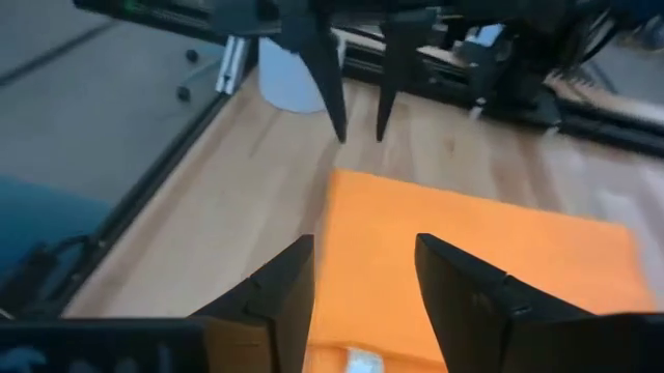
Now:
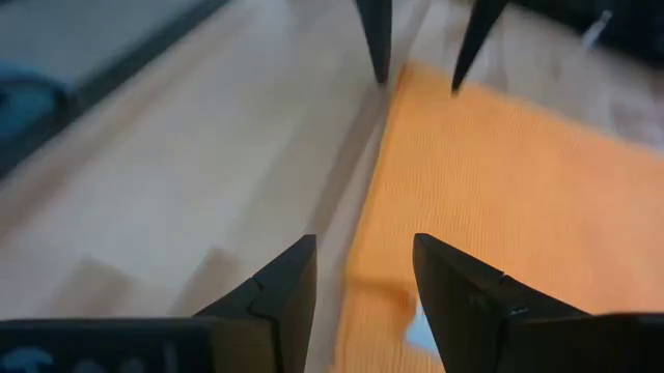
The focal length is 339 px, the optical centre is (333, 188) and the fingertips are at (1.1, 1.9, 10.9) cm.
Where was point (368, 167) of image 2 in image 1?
[319, 239]
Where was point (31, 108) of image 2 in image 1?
[70, 258]
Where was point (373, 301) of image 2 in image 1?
[327, 359]
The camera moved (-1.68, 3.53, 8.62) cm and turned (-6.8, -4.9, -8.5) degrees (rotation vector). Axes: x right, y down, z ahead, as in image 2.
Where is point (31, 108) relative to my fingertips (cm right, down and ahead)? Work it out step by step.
Same point in image 1: (70, 258)
Lens distortion: small
Corrected for the turn = (70, 258) rotated by (6.8, 4.9, 8.5) degrees = (112, 180)
Shift in x = 112 − 31 = 81 px
Pixels from centre = 112 − 333 = -221 px
Depth = (focal length × move right − pixels from centre × move ahead) / shift = (339 × (-1.68) − (-221) × 8.62) / 81 = (-569.52 − (-1905.02)) / 81 = 1335.5 / 81 = 16.5 cm
Right of the camera ≈ -14.9 cm
Down from the camera ≈ -4.0 cm
Offset = (right, down, depth) − fingertips = (-14.9, -4.0, 16.5) − (1.1, 1.9, 10.9) = (-16.0, -5.9, 5.6) cm
Between the fingers? no
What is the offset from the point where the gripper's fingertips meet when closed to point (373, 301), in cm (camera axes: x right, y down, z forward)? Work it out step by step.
Same point in image 1: (327, 359)
Lens distortion: small
Corrected for the turn = (327, 359) rotated by (6.8, 4.9, 8.5) degrees = (334, 311)
Shift in x = 334 − 373 = -39 px
Pixels from centre = 334 − 333 = 1 px
Depth = (focal length × move right − pixels from centre × move ahead) / shift = (339 × (-1.68) − 1 × 8.62) / (-39) = (-569.52 − 8.62) / (-39) = -578.14 / (-39) = 14.8 cm
Right of the camera = (x − centre x) × depth / focal length = (373 − 333) × 14.8 / 339 = 1.7 cm
Down from the camera = (y − centre y) × depth / focal length = (301 − 188) × 14.8 / 339 = 4.9 cm
Offset = (right, down, depth) − fingertips = (1.7, 4.9, 14.8) − (1.1, 1.9, 10.9) = (0.6, 3.0, 3.9) cm
Between the fingers? no
